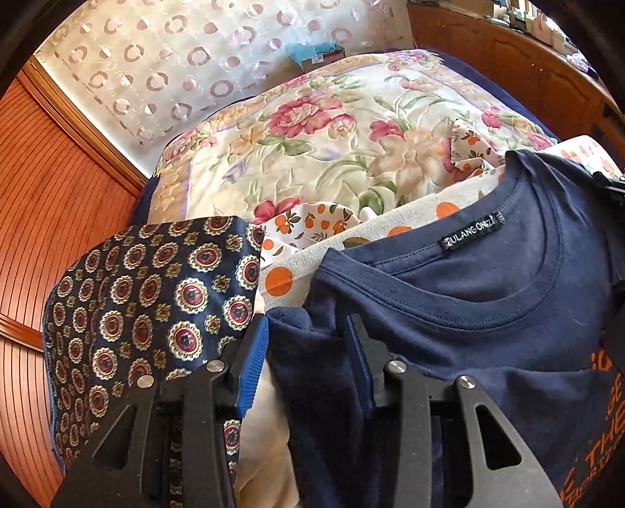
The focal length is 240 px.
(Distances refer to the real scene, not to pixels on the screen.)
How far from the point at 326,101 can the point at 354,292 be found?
0.784 meters

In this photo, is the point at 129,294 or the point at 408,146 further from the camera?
the point at 408,146

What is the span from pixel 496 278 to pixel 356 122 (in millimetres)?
630

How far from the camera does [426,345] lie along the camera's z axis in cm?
11.0

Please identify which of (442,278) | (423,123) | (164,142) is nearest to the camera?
(442,278)

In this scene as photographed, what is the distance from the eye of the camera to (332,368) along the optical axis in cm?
11.0

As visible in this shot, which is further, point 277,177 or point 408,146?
point 277,177

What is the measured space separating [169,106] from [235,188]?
4.249 feet

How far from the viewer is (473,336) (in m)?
0.106

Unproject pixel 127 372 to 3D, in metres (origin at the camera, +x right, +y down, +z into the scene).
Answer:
(-0.075, 0.046, 0.073)

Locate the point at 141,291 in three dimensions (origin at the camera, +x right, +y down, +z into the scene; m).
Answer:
(-0.075, 0.013, 0.091)

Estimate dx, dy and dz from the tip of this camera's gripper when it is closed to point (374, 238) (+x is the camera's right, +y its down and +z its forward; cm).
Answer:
(4.5, -5.1, 2.0)

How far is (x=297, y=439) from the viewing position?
4.16 inches

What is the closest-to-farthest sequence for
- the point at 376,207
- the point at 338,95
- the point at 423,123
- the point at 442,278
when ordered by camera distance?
1. the point at 442,278
2. the point at 376,207
3. the point at 423,123
4. the point at 338,95

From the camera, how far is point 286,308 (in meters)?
0.134

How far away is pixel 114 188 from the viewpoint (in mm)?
651

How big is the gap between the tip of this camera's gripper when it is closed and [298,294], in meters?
0.026

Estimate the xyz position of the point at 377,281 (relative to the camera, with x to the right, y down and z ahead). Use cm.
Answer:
(4.0, 1.0, 13.1)

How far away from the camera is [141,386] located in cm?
6.1

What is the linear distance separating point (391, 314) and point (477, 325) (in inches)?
2.11

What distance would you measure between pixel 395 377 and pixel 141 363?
0.098 metres

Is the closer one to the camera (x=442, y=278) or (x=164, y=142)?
(x=442, y=278)

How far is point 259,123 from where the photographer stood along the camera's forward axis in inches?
29.27

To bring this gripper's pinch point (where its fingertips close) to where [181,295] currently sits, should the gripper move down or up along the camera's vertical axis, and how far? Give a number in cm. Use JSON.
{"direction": "up", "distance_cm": 2.2}

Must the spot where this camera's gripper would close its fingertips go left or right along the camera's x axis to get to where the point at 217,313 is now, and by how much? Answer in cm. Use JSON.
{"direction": "left", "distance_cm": 3.6}

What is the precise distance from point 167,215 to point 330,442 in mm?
645

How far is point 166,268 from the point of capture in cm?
9.5
